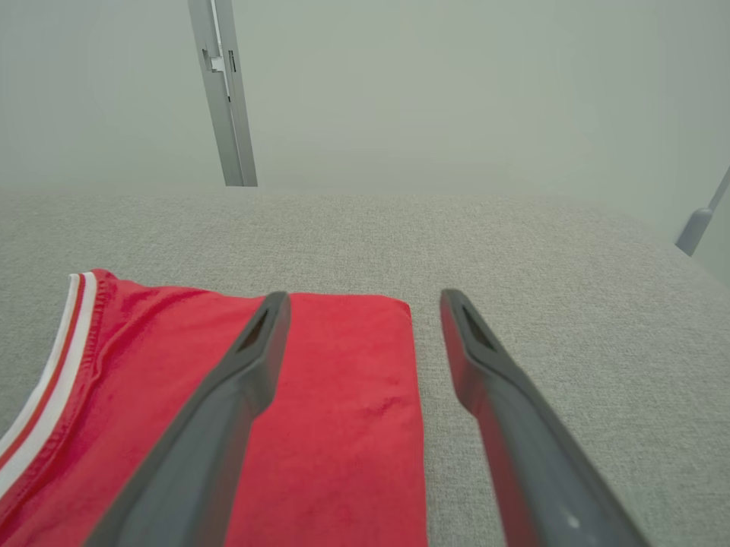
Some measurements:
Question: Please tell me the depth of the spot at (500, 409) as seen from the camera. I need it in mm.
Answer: Approximately 72 mm.

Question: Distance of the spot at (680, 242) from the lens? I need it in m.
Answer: Approximately 0.844 m.

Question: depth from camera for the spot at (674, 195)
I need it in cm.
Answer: Approximately 78.3 cm.

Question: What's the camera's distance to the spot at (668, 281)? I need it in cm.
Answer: Approximately 34.3 cm.

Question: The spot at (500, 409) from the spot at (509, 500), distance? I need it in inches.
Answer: Approximately 0.6 in.

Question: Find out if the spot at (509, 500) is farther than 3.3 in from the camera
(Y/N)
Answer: N.

